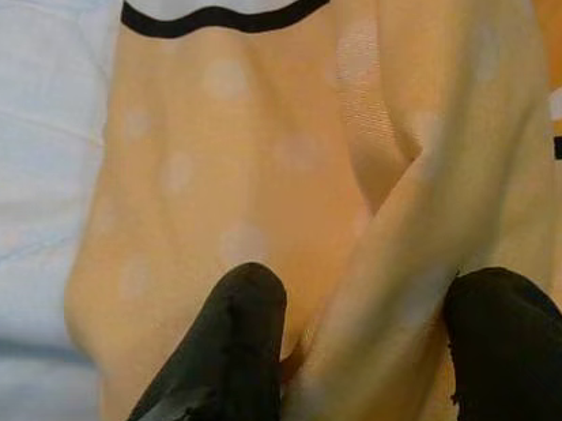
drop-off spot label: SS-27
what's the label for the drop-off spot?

the drop-off spot is labeled SS-27.

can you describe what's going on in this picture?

two dark gripper fingers are reaching in from the bottom over a light orange cloth with pale dots and a fold running through it. there's a black wavy line near the top, and a pale bluish-white cloth on the left.

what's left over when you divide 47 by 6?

a remainder of 5

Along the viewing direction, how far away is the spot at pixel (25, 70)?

Looking through the camera, the spot at pixel (25, 70) is about 20.9 cm away.

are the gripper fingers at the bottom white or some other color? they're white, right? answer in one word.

black

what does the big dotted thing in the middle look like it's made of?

soft woven fabric

